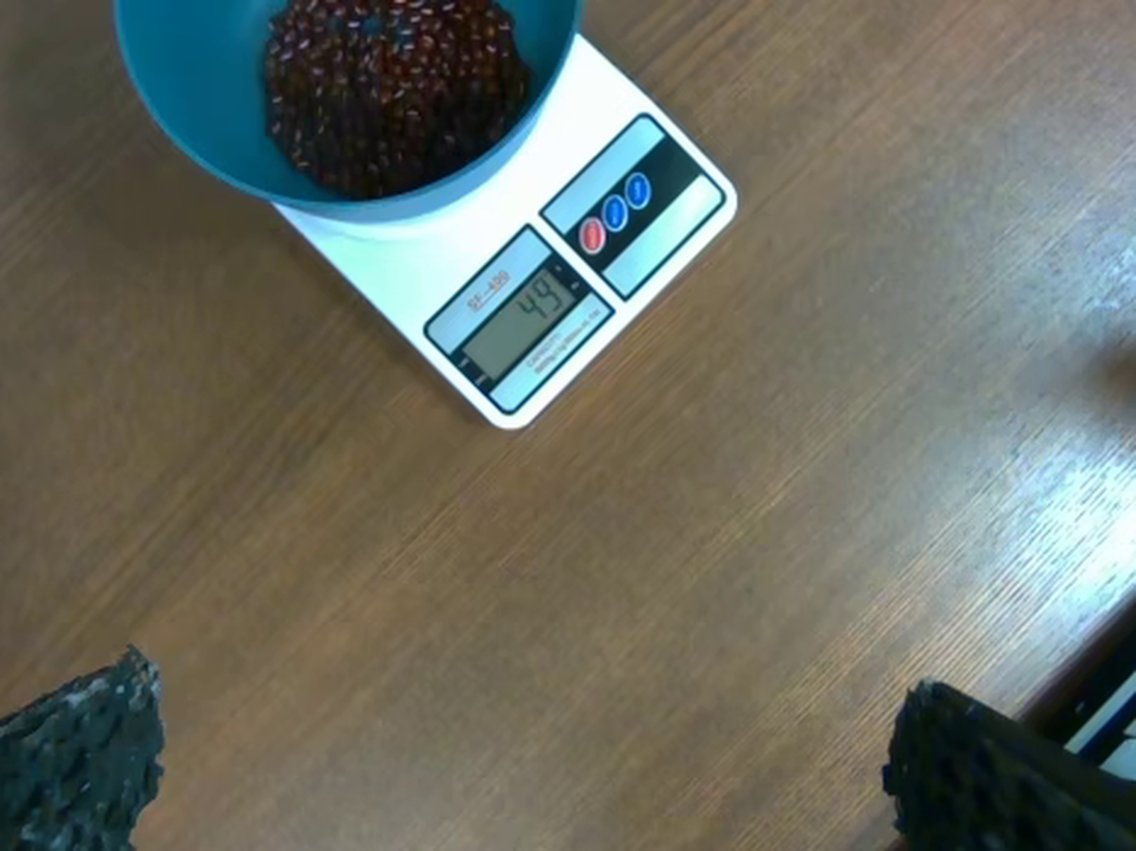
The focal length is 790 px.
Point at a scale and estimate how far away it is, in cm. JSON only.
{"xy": [514, 278], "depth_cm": 35.1}
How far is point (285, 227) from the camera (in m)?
0.377
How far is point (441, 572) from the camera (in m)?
0.361
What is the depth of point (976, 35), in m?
0.377
